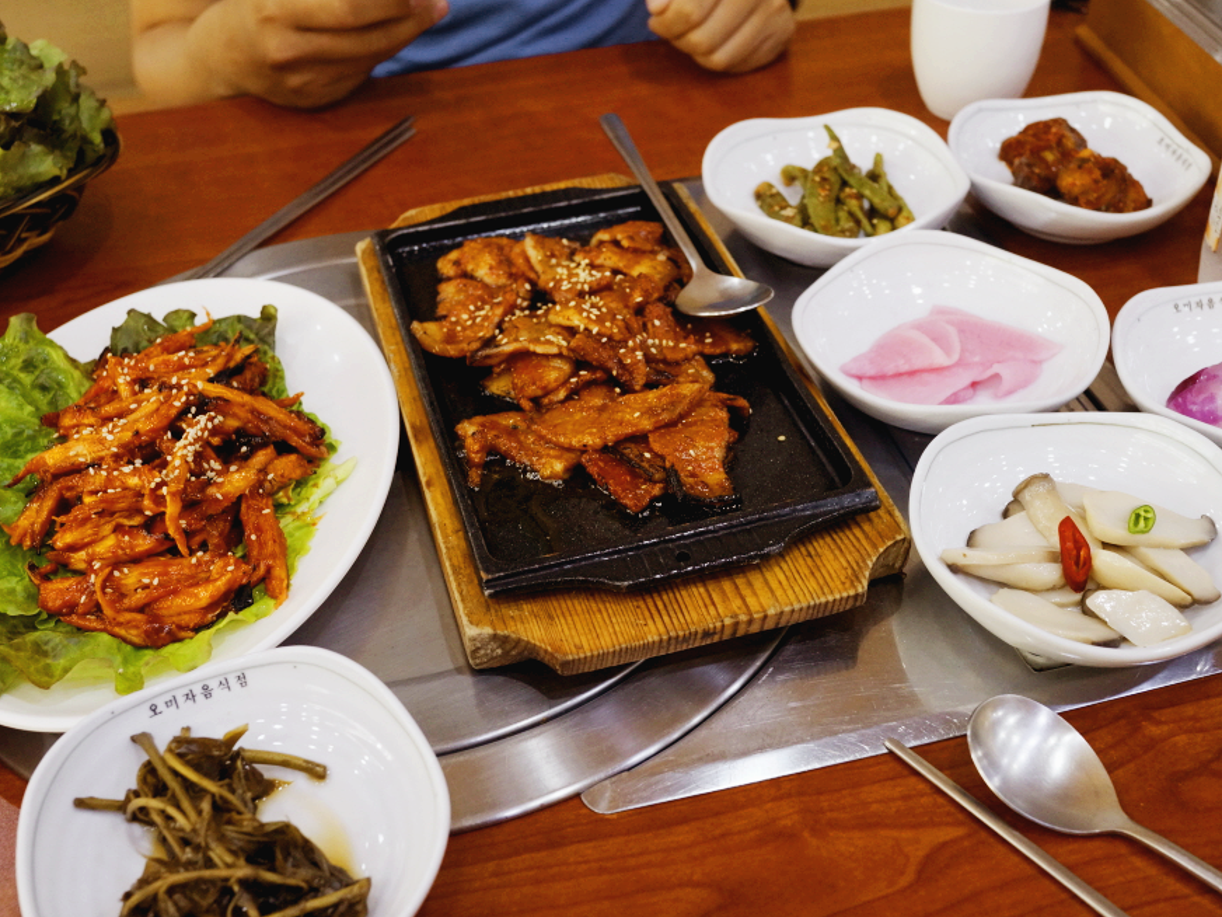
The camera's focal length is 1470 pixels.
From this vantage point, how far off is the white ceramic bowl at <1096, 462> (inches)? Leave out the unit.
24.1
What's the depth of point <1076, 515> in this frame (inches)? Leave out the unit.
23.0
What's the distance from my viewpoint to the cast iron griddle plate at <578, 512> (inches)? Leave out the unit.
23.9
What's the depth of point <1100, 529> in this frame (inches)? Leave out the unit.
22.4
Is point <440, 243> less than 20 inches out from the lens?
no
